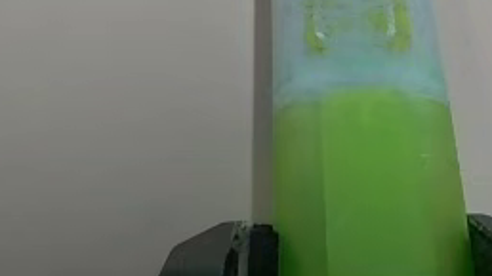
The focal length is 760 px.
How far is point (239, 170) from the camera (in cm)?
11.4
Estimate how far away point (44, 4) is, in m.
0.128
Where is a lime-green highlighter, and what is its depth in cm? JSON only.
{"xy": [361, 141], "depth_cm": 9.3}
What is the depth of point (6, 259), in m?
0.104
